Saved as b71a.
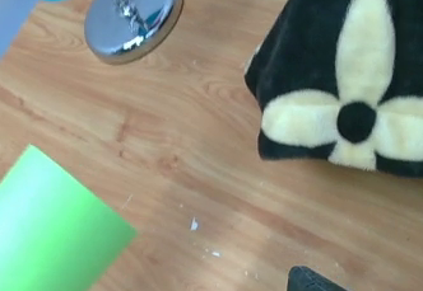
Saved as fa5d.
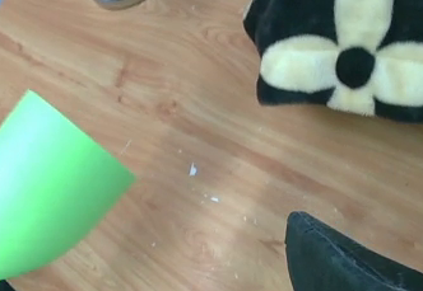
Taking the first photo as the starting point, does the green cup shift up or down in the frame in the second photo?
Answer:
Up
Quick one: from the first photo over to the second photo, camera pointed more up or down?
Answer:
Down
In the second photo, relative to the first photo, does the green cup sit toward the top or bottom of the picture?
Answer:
Top
